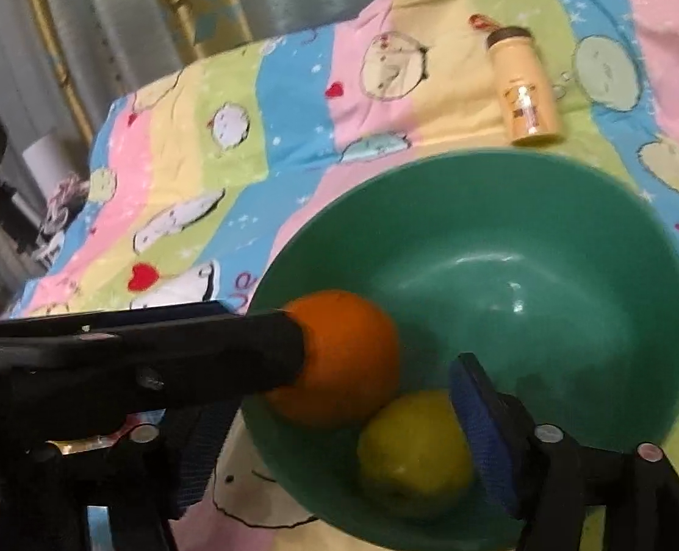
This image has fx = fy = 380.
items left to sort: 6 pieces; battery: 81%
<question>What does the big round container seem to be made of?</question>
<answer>It seems to be made of plastic.</answer>
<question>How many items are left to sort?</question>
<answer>There are 6 pieces left to sort.</answer>
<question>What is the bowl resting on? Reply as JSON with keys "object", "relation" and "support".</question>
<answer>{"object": "bowl", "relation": "on", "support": "colorful patterned cloth"}</answer>
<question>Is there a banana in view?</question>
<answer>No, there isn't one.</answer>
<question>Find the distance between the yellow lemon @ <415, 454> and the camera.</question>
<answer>Close to 13.0 centimeters.</answer>
